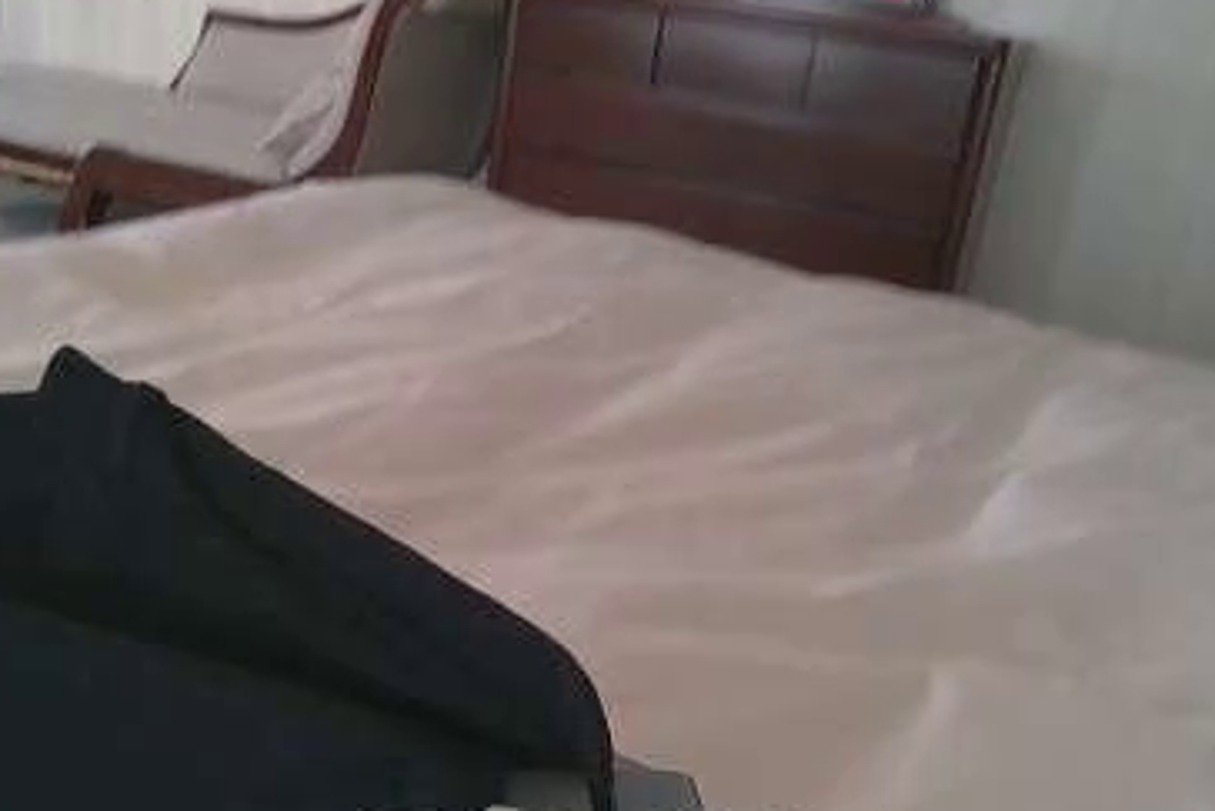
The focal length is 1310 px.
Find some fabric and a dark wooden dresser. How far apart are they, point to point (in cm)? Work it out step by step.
Fabric: pixel (956, 582), depth: about 71.5 cm
Dark wooden dresser: pixel (806, 135), depth: about 284.8 cm
Gap in the image plane: about 90.7 cm
Depth gap = 284.8 - 71.5 = 213.3 cm
Distance = sqrt(gap in the image plane^2 + depth gap^2) = sqrt(90.7^2 + 213.3^2) = 231.8 cm
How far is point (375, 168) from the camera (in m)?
3.131
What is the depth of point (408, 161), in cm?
325.6
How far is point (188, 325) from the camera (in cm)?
102.5
